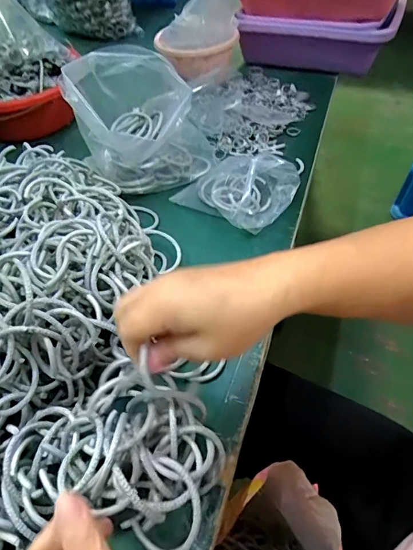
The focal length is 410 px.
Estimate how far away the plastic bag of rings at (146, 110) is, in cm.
54.2
